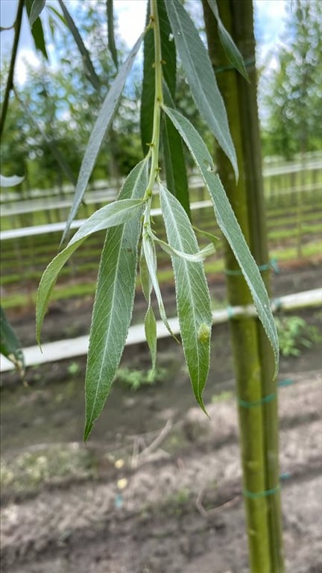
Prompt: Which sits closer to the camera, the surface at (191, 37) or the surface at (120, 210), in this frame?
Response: the surface at (120, 210)

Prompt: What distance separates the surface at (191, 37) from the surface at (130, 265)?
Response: 10 cm

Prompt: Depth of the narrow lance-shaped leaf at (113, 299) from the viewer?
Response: 22 cm

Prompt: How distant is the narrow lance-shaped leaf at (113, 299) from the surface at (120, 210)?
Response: 3 cm

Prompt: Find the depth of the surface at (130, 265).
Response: 23 cm

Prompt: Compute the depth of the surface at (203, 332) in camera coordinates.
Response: 21 cm

